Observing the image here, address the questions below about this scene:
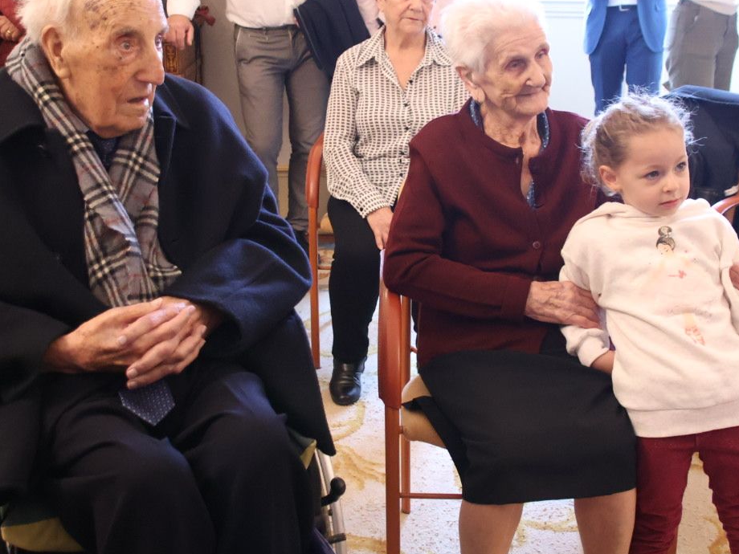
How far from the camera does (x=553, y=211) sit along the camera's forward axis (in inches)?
68.4

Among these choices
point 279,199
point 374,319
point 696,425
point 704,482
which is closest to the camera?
point 696,425

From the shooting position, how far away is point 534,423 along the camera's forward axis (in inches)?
58.9

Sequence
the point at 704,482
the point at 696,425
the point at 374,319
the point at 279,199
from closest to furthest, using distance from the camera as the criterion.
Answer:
1. the point at 696,425
2. the point at 704,482
3. the point at 374,319
4. the point at 279,199

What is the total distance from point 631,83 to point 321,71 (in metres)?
1.28

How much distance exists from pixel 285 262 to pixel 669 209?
65 centimetres

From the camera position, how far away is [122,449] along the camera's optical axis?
1.33 m

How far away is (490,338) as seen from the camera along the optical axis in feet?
5.60

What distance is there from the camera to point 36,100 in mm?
1521

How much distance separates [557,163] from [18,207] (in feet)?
3.07

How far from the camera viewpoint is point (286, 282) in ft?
5.29

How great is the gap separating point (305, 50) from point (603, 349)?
240 cm

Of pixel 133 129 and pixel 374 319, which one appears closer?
pixel 133 129

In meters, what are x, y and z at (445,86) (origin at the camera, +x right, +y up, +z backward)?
(0.21, 0.52, -2.62)

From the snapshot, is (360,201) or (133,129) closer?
(133,129)

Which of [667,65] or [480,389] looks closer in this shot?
[480,389]

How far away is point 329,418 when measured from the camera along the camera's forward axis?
2.58 m

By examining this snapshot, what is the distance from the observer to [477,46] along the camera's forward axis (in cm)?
178

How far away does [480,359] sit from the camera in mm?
1659

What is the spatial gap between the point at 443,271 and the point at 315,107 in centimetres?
218

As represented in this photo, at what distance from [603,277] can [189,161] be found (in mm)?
721

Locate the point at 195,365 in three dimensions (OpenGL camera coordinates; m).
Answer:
(-0.28, -0.14, -1.55)

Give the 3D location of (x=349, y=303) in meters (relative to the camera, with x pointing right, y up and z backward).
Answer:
(-0.05, -0.07, -2.65)
